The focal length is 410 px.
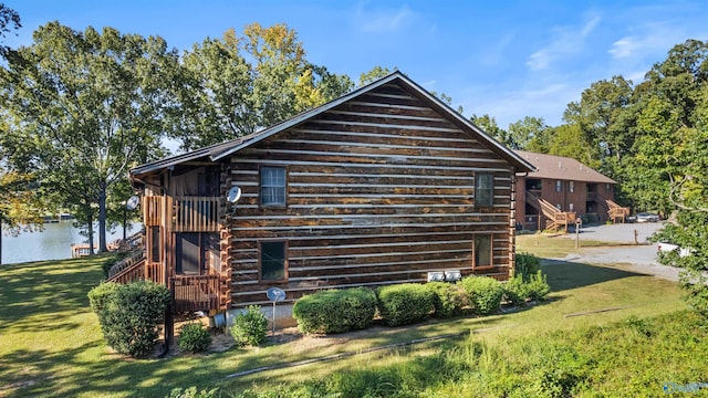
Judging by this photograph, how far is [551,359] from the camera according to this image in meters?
8.21

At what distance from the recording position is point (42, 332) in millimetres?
12828

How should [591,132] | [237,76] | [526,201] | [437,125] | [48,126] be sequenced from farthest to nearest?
[591,132]
[526,201]
[237,76]
[48,126]
[437,125]

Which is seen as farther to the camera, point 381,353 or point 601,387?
point 381,353

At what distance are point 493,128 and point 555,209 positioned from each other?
870 inches

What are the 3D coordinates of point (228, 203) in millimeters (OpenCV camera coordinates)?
(-3788, 150, 12391)

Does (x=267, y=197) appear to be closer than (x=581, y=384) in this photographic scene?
No

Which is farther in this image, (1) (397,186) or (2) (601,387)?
(1) (397,186)

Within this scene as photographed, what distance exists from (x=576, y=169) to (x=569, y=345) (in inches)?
1856

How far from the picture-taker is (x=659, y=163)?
12461 mm

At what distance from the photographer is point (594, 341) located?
33.4ft

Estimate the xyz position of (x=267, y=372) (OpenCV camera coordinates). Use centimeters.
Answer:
(-194, 388, 920)

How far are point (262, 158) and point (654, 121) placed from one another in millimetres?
11886

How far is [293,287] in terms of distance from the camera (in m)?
13.2

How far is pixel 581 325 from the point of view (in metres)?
11.6

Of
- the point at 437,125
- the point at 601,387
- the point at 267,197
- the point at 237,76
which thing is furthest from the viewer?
the point at 237,76

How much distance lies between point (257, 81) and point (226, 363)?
26.5 m

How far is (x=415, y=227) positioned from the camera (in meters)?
15.1

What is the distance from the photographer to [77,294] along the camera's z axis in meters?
17.6

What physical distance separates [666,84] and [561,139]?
15.7 metres

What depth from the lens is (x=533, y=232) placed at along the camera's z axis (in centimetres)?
3978

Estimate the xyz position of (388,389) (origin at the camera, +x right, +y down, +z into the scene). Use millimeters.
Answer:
(654, 3579, 7703)

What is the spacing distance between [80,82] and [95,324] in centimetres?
1978
